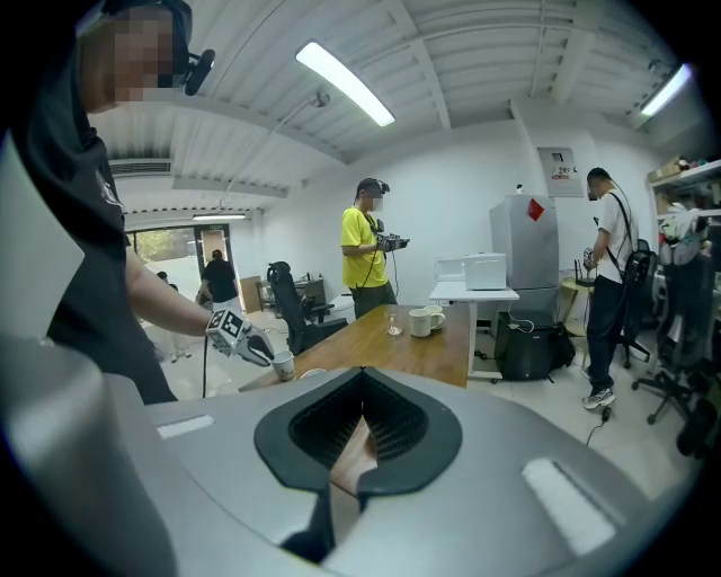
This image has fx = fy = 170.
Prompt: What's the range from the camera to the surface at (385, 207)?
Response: Measured from the camera, the surface at (385, 207) is 234.1 cm away.

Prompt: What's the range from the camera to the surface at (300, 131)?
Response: Measured from the camera, the surface at (300, 131) is 169.1 cm away.

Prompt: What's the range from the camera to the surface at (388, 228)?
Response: Measured from the camera, the surface at (388, 228) is 238.6 cm away.

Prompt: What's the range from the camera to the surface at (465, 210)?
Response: Measured from the camera, the surface at (465, 210) is 178.6 cm away.

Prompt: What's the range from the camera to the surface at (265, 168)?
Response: Measured from the camera, the surface at (265, 168) is 235.9 cm away.

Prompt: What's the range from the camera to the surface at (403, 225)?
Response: Measured from the camera, the surface at (403, 225) is 225.4 cm away.

